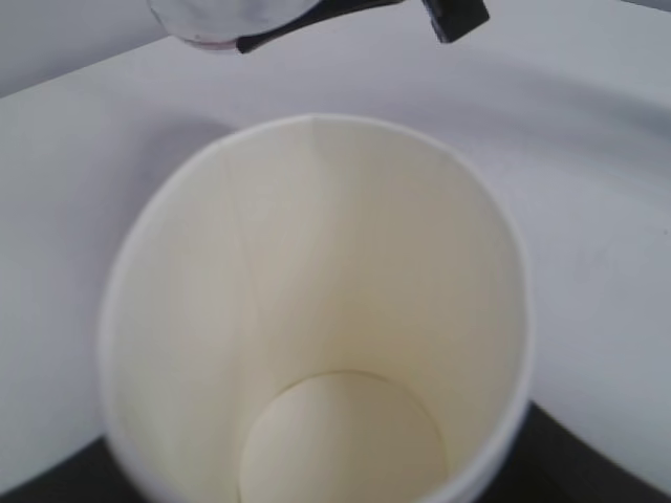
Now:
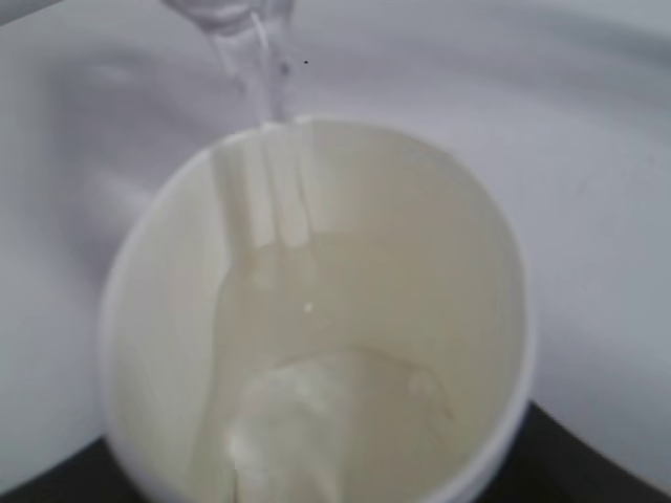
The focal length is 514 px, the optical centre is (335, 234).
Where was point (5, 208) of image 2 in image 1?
[47, 244]
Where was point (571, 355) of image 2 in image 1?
[585, 411]
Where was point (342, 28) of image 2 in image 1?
[366, 90]
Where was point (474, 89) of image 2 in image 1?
[490, 151]
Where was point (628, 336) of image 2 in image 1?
[640, 395]
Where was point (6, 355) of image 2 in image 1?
[41, 385]
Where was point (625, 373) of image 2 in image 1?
[637, 431]
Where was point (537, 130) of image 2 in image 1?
[550, 192]
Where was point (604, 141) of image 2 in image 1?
[615, 205]
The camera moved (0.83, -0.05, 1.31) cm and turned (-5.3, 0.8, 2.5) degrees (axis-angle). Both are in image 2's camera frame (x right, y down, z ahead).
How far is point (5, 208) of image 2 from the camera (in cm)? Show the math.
In image 1: (47, 244)
Lens distortion: small
Corrected for the turn = (47, 244) rotated by (5.3, -0.8, -2.5) degrees = (37, 209)
Parallax in x = 37 − 5 = 32 px
Pixels from centre = 37 − 335 = -298 px
Depth = (focal length × move right − pixels from centre × move ahead) / parallax = (514 × 0.83 − (-298) × 1.31) / 32 = (426.62 − (-390.38)) / 32 = 817 / 32 = 25.5 cm
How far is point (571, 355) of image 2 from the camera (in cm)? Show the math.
In image 1: (585, 411)
Lens distortion: small
Corrected for the turn = (585, 411) rotated by (5.3, -0.8, -2.5) degrees = (576, 348)
Parallax in y = 348 − 355 = -7 px, too small to triangulate
Depth by eye ≈ 21.4 cm
